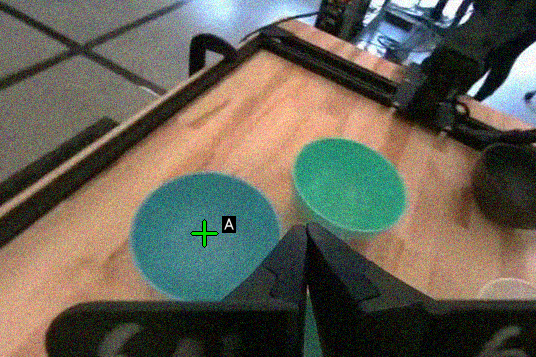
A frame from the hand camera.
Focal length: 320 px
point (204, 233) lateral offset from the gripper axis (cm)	9.4 to the left
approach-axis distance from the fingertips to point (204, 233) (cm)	24.4
